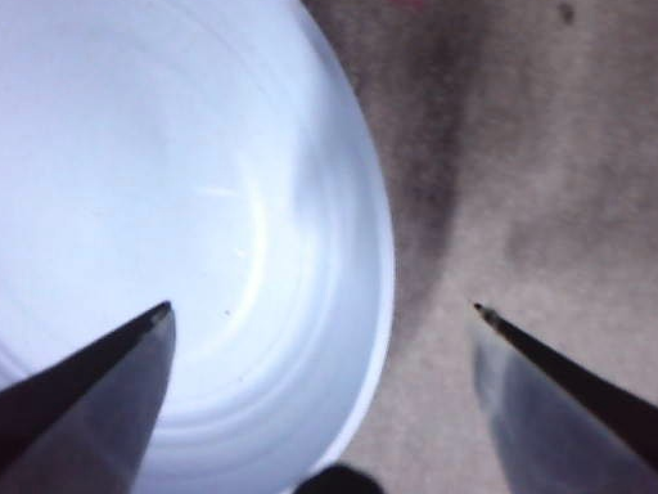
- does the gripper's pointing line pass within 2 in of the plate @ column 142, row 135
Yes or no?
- no
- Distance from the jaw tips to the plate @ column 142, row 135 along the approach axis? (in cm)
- 6 cm
